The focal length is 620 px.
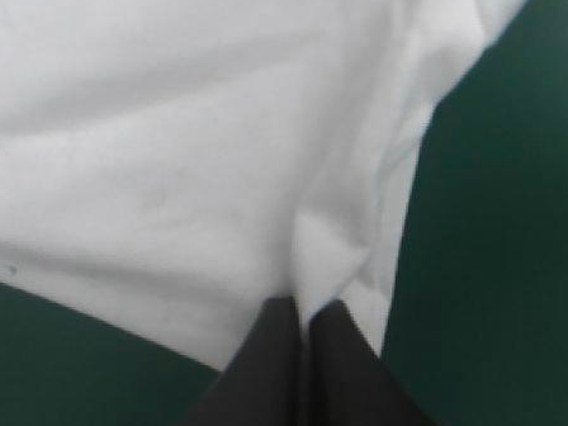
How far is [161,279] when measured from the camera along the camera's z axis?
0.448ft

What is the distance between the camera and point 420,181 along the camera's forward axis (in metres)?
0.117

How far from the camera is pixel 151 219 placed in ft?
0.433

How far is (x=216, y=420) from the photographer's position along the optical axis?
79mm

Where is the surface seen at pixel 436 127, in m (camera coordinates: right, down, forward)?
(0.028, -0.015, 0.112)

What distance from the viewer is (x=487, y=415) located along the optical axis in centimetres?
13.5

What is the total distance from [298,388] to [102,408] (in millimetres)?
82

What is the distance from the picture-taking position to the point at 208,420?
79mm

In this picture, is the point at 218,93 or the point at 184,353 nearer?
the point at 218,93

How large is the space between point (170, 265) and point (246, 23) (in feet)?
0.175

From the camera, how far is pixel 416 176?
11.7 cm

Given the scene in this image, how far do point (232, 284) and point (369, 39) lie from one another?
57mm

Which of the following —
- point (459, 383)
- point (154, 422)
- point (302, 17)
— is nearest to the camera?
point (302, 17)

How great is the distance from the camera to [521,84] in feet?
0.344

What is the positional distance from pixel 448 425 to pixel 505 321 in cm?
3.0

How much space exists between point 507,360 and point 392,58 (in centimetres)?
6.6

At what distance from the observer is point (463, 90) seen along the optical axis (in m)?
0.108

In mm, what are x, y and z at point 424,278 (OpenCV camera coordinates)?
(28, 13, 126)

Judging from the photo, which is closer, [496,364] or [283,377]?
[283,377]

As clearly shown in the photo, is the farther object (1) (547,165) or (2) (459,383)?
(2) (459,383)

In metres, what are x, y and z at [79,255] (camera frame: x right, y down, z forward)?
(-0.044, 0.009, 0.138)

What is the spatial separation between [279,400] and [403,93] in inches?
2.13

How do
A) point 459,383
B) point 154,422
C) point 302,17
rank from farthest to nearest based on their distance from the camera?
point 154,422 → point 459,383 → point 302,17
